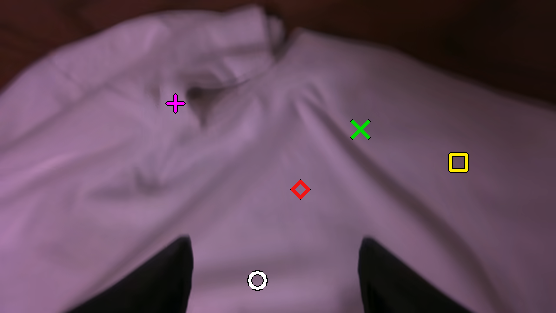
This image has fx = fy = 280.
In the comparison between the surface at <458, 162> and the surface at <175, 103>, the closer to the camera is the surface at <458, 162>.
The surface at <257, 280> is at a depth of 228 mm.
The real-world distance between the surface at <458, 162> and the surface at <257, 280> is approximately 178 mm.
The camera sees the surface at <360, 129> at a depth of 214 mm.
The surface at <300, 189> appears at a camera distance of 223 mm.
